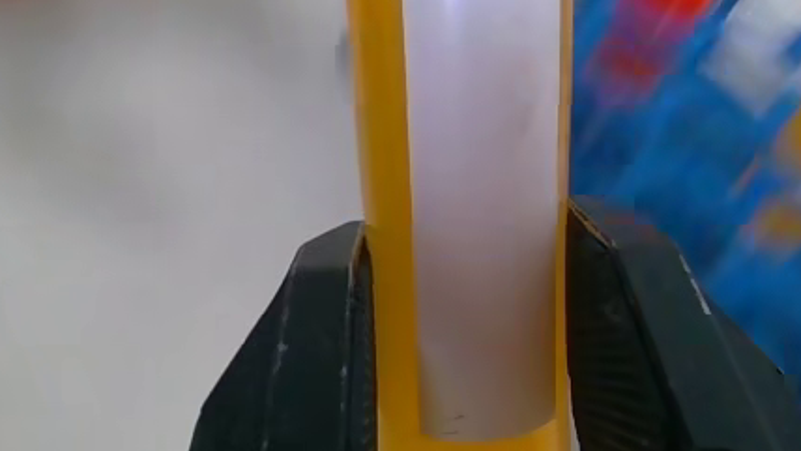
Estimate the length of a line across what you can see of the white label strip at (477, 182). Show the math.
Real size ≈ 1.7 cm
Endpoints: (412, 185), (558, 179)
Size in pixels = √((558 - 412)² + (185 - 179)²) = 146 px
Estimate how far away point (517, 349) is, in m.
0.088
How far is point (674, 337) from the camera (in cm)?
6.4
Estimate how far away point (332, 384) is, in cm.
6.4
